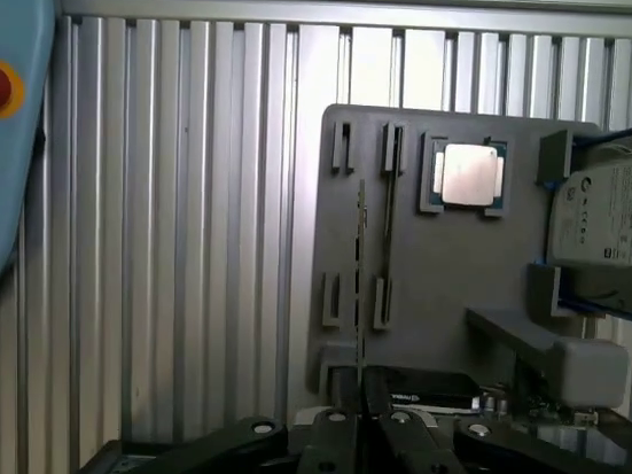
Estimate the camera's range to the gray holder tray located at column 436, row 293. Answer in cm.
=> 33.4 centimeters.
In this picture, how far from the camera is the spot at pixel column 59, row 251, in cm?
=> 34.0 centimeters.
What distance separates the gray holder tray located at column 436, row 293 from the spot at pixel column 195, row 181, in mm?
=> 198 millimeters.
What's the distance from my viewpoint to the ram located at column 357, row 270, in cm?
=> 31.3 centimeters.
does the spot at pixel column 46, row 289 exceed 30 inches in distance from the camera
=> No.
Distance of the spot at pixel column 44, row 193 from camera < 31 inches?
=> Yes.
